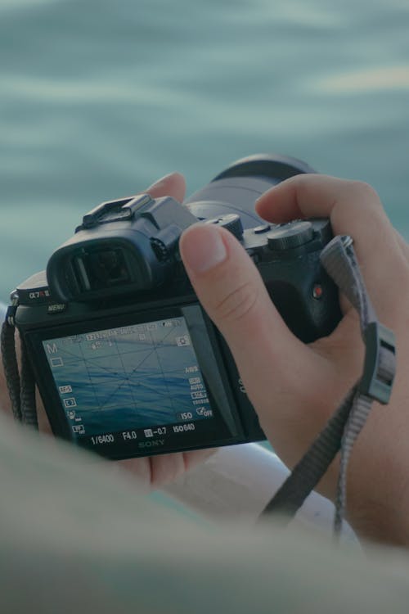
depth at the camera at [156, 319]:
62.3 cm
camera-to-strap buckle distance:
53.5 cm
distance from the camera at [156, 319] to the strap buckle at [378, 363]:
12.2 cm
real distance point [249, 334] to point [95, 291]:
7.9 cm
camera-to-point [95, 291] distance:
61.5 cm
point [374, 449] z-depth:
58.0 cm
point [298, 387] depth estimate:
57.9 cm
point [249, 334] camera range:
57.0 cm
